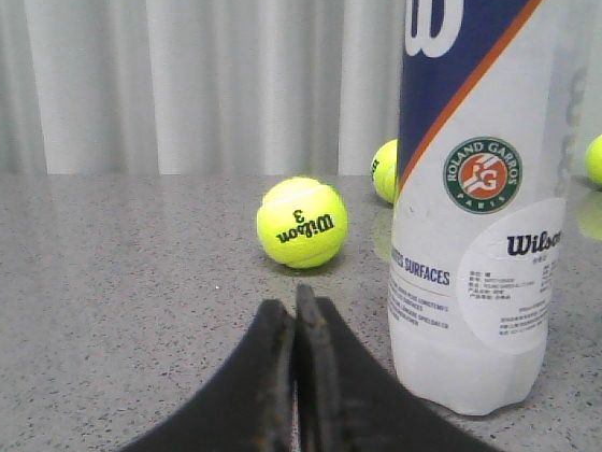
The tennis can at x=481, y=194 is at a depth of 20.8cm.
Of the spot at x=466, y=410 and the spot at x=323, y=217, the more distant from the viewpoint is the spot at x=323, y=217.
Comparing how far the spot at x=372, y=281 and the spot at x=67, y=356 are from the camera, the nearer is the spot at x=67, y=356.
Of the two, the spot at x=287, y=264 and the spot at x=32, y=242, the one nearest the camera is the spot at x=287, y=264.
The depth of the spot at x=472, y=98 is 19.7cm.
